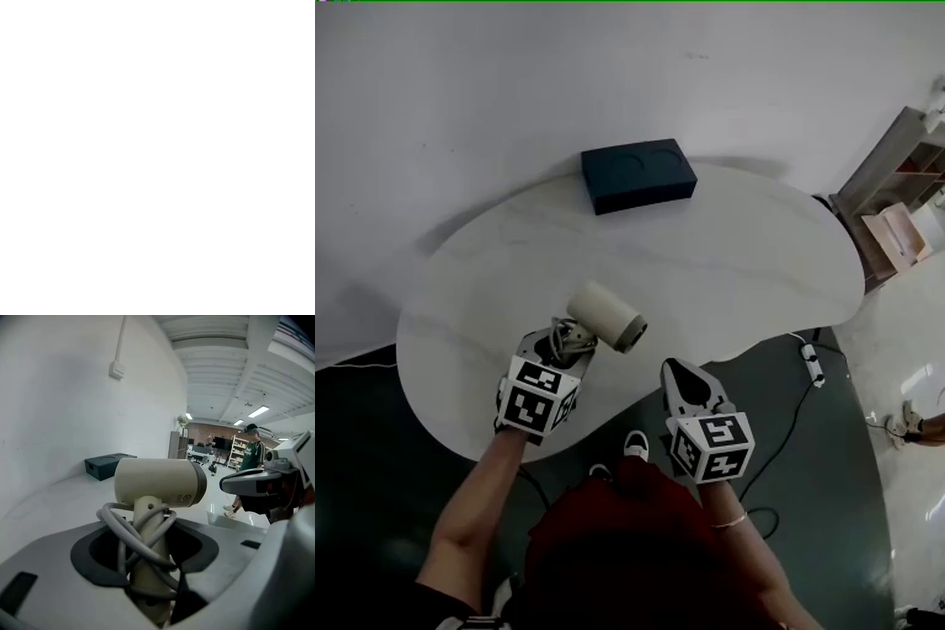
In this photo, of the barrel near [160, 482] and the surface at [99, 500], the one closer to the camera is the barrel near [160, 482].
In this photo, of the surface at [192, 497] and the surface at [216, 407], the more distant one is the surface at [216, 407].
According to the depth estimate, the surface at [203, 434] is 4.408 m from the camera.
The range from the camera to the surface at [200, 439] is 4.514 m.
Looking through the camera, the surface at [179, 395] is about 1.303 m away.
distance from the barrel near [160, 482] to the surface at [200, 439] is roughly 5.209 m
